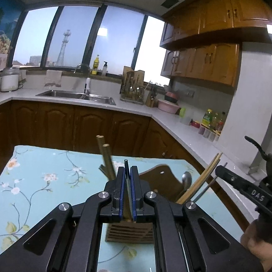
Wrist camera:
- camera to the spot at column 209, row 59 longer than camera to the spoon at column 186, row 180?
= Yes
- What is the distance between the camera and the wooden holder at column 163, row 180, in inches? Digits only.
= 8.4
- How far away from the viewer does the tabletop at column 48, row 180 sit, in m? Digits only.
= 0.294
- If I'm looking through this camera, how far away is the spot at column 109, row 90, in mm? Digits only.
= 1528
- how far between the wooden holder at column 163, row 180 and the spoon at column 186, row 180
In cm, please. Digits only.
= 5.4
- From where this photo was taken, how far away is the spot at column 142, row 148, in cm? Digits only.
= 133.7
